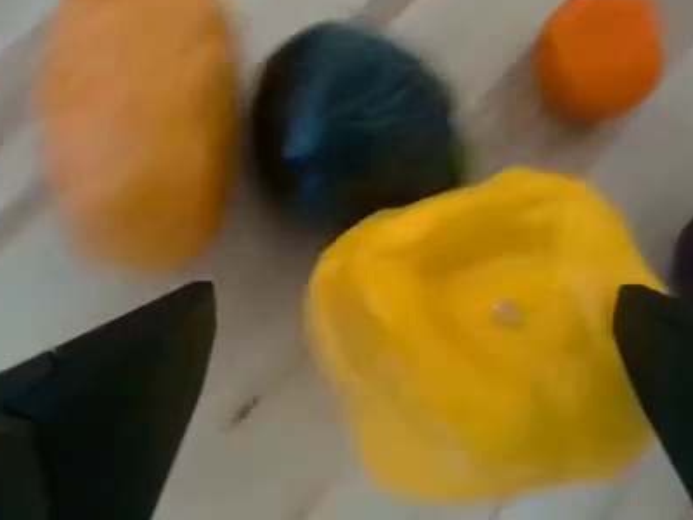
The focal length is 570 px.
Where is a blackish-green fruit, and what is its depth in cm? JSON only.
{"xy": [350, 122], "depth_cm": 13.5}
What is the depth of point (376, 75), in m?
0.134
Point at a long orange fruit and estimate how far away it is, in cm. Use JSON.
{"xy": [136, 101], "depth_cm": 13.0}
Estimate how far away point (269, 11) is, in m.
0.199
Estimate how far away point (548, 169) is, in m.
0.193
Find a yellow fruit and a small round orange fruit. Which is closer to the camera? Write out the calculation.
Yellow fruit: pixel (477, 330), depth ~ 10.9 cm
Small round orange fruit: pixel (598, 49), depth ~ 17.3 cm
Comparison: 10.9 < 17.3
Closer to the camera: yellow fruit
